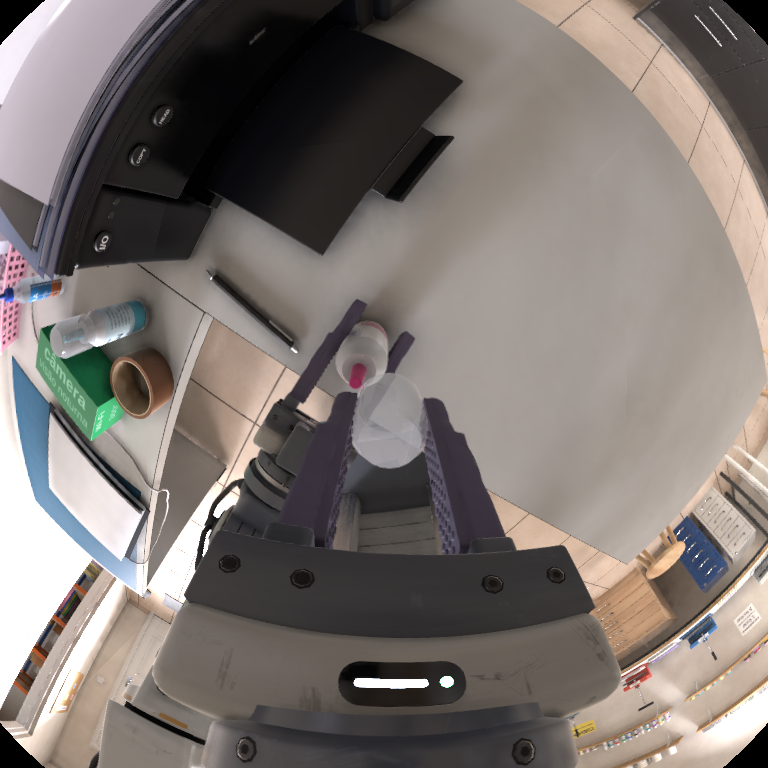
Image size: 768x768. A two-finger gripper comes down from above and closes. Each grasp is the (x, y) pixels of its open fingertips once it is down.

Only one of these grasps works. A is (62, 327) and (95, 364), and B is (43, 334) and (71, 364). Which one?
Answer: A

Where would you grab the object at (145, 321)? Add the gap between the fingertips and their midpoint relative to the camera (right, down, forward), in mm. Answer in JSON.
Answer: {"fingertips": [[74, 304], [86, 361]], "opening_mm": 58, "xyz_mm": [-298, -50, 195]}

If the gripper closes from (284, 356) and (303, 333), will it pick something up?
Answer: No

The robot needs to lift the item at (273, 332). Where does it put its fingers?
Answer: [[247, 336], [271, 294]]

